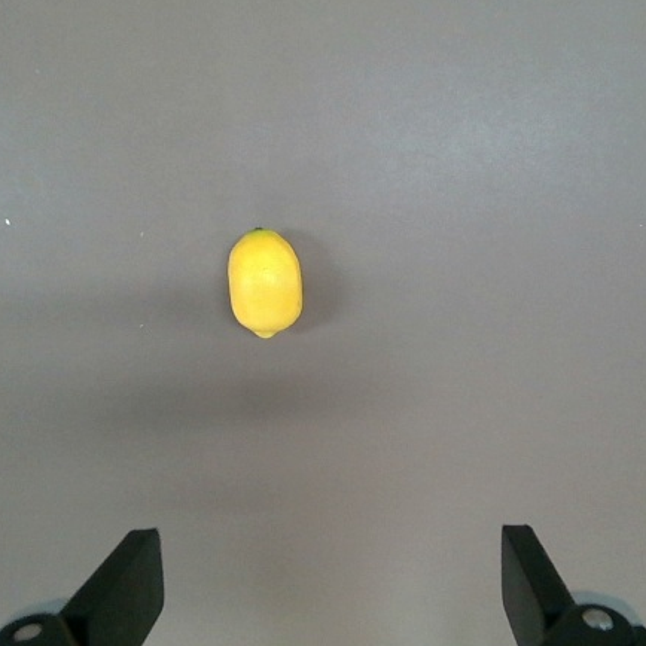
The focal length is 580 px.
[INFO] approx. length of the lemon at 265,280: 9.1 cm.
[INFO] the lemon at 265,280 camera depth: 46.2 cm.
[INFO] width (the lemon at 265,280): 5.8 cm.
